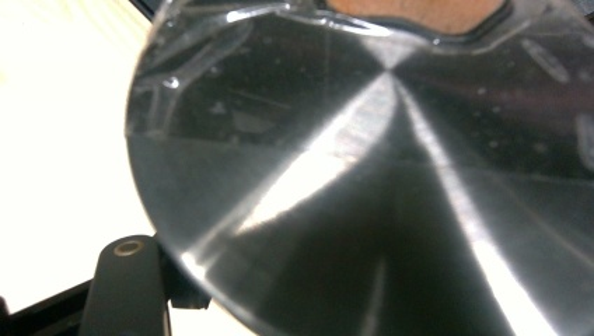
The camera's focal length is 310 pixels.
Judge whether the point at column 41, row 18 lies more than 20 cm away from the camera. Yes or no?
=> Yes
